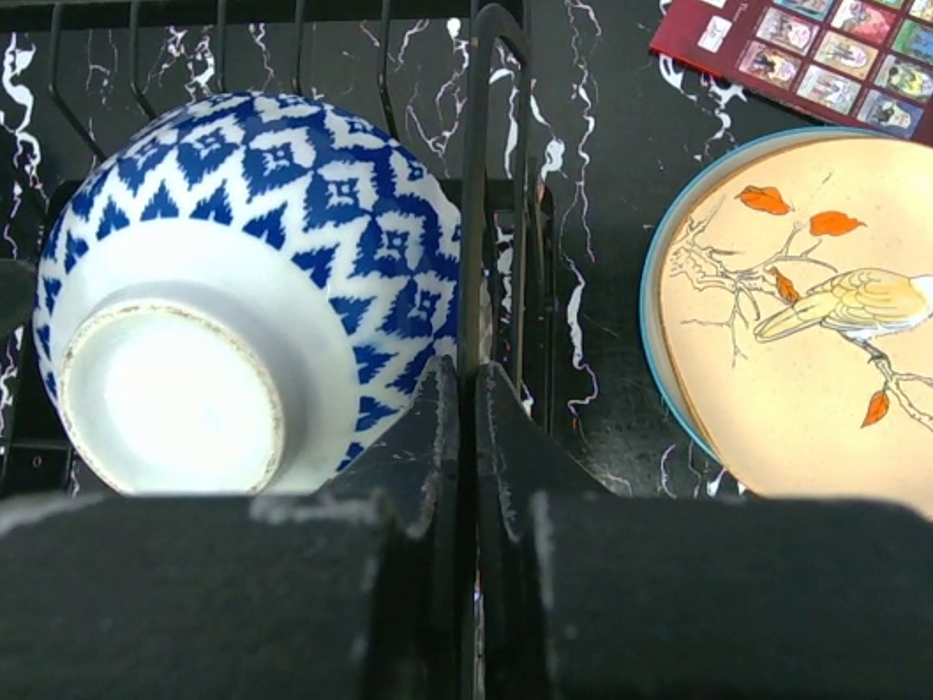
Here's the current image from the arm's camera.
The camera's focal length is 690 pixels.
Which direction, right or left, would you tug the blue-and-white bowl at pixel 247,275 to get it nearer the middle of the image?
Right.
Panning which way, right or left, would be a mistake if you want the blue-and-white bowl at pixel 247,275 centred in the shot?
Right.
